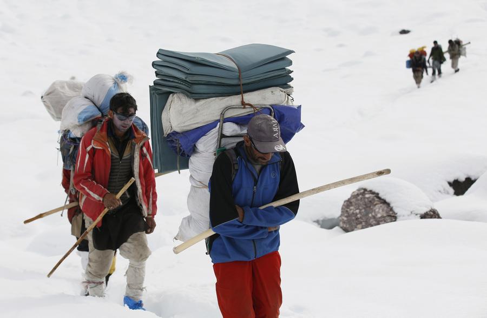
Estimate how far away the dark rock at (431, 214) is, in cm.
1230.5
